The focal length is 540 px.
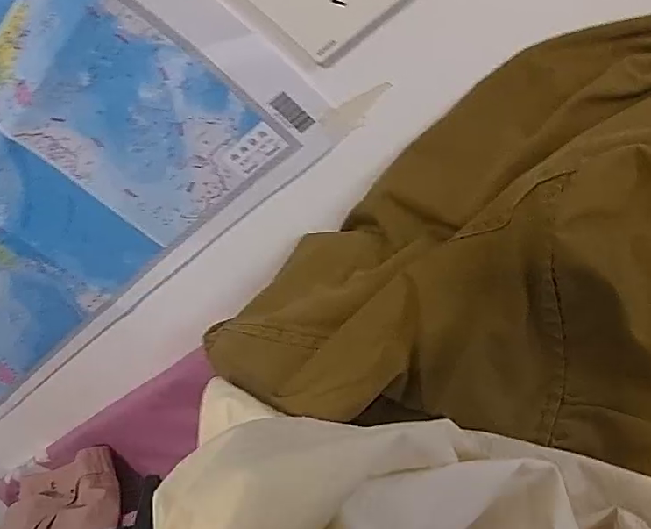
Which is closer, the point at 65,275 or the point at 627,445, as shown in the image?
the point at 627,445

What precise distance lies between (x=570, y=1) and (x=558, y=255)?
162 millimetres

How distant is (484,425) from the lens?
22.6 cm

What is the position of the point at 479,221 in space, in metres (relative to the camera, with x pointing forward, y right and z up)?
(0.273, 0.081, 0.024)

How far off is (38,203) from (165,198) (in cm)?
10.0

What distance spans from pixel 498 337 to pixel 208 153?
0.211 meters

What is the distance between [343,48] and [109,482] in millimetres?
482

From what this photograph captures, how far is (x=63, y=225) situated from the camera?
37.1cm

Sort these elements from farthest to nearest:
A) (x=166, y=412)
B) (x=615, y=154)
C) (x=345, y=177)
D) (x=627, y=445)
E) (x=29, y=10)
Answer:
(x=166, y=412)
(x=345, y=177)
(x=29, y=10)
(x=615, y=154)
(x=627, y=445)

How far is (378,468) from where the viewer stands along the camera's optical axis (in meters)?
0.087

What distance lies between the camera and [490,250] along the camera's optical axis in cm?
25.7

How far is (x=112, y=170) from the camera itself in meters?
0.343

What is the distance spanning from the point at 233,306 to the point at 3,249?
0.198m

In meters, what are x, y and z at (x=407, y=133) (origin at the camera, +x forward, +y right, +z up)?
(0.329, 0.053, 0.082)

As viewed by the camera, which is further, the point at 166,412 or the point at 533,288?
the point at 166,412

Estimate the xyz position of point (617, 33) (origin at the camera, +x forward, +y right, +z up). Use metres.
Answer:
(0.265, 0.179, 0.141)

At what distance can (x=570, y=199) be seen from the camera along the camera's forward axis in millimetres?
223

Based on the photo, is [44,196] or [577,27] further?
[44,196]

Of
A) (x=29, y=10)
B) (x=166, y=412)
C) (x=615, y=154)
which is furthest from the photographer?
(x=166, y=412)

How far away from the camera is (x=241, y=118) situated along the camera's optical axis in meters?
0.322

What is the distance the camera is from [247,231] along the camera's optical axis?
14.91 inches

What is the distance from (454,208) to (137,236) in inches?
8.90

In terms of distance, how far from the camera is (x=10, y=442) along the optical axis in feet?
1.927
